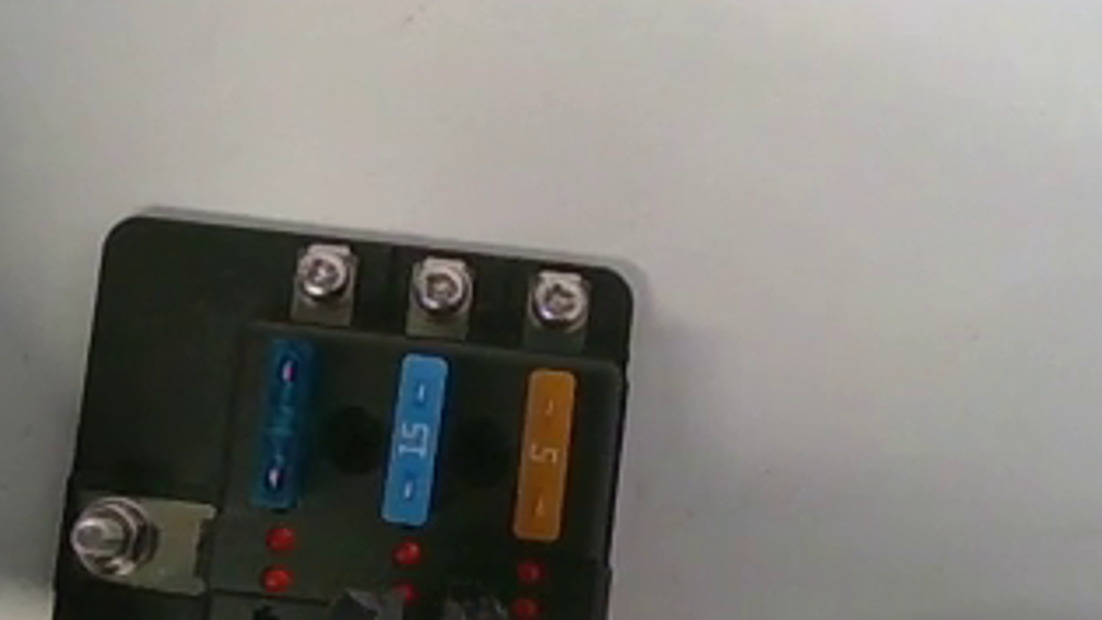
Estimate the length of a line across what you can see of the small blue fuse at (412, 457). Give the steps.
Actual size ≈ 1.8 cm
Endpoints: (404, 522), (426, 359)
Size in pixels = √((426 - 404)² + (522 - 359)²) = 164 px
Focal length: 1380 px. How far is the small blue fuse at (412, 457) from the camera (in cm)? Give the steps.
Distance from the camera = focal length × actual size / size in pixels = 1380 × 1.8 / 164 = 15.1 cm
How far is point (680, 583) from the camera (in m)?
0.181
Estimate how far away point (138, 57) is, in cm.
18.7
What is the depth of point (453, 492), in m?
0.160
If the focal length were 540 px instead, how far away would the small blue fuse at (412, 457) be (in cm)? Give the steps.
Distance from the camera = focal length × actual size / size in pixels = 540 × 1.8 / 164 = 5.9 cm
